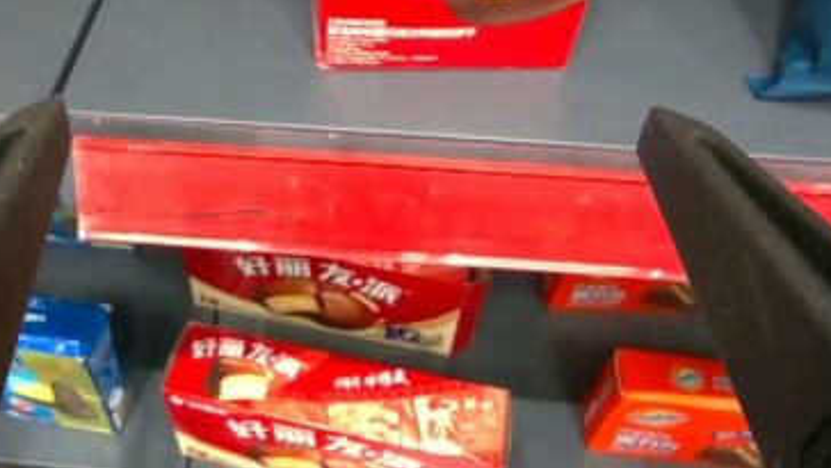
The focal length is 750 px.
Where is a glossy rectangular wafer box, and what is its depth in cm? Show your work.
Pixel: (393, 304)
Endpoints: (192, 290), (479, 312)
Apparent size = √((479 − 192)² + (312 − 290)²) = 288 px
True size ≈ 25.3 cm
Depth = focal length × true size ÷ apparent size = 750 × 25.3 ÷ 288 = 65.9 cm
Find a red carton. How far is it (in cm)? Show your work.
Pixel: (380, 432)
Endpoints: (166, 386), (503, 459)
Apparent size = √((503 − 166)² + (459 − 386)²) = 345 px
True size ≈ 23.6 cm
Depth = focal length × true size ÷ apparent size = 750 × 23.6 ÷ 345 = 51.3 cm
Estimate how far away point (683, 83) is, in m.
0.30
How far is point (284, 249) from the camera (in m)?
0.29
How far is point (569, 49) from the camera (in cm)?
29.6
